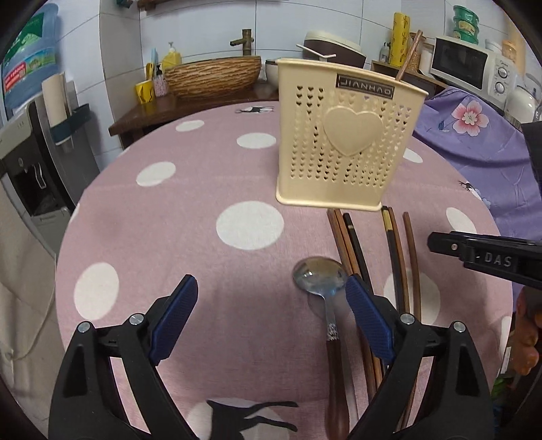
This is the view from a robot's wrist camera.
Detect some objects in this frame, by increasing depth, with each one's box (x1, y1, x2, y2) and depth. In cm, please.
1. wooden chopstick: [403, 212, 422, 322], 14.1 cm
2. wooden chopstick: [388, 207, 410, 313], 14.4 cm
3. cream plastic basket: [276, 59, 428, 211], 16.6 cm
4. metal spoon: [293, 257, 349, 440], 16.9 cm
5. wooden chopstick: [327, 209, 377, 401], 20.6 cm
6. brown woven basin: [165, 56, 261, 97], 55.0 cm
7. yellow cup: [134, 80, 155, 104], 67.7 cm
8. yellow soap bottle: [162, 42, 182, 70], 68.7 cm

